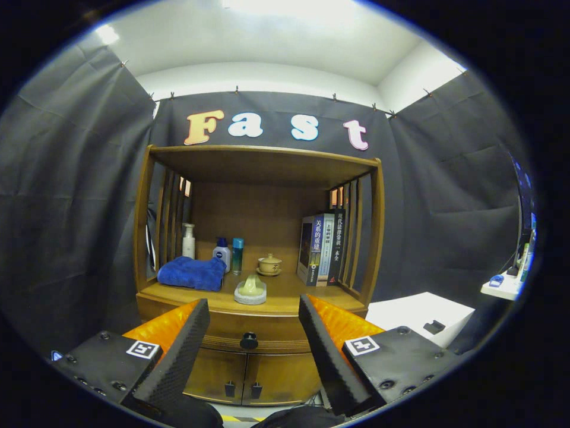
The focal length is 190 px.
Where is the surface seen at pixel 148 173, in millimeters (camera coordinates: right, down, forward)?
(-312, -115, 362)

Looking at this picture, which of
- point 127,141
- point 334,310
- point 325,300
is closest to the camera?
point 334,310

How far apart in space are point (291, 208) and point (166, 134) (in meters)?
1.26

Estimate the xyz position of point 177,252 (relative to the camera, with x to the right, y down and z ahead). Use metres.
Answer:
(-0.354, 0.146, 0.562)

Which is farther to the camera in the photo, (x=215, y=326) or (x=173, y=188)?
(x=173, y=188)

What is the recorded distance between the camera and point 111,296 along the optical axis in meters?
0.64

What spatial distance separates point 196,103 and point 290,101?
0.78 metres

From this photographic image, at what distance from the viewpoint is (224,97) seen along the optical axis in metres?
1.30

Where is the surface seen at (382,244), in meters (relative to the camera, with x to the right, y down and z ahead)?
(0.226, 0.075, 0.403)

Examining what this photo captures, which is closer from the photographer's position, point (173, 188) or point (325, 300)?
point (325, 300)

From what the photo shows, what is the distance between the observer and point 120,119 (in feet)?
2.50

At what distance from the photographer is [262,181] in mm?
674

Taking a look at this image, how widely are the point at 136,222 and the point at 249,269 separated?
1.589ft

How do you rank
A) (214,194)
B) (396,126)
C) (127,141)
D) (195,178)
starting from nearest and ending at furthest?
(195,178)
(214,194)
(127,141)
(396,126)

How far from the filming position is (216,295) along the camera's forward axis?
0.41 metres

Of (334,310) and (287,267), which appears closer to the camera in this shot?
(334,310)

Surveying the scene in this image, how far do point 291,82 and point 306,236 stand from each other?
5.816ft

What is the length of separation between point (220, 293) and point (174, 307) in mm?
133

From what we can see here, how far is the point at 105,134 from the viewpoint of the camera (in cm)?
64.7

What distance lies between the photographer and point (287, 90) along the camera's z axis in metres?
1.46

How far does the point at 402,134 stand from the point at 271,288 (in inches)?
67.05

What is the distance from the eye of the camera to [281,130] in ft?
4.23

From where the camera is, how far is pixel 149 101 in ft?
3.52
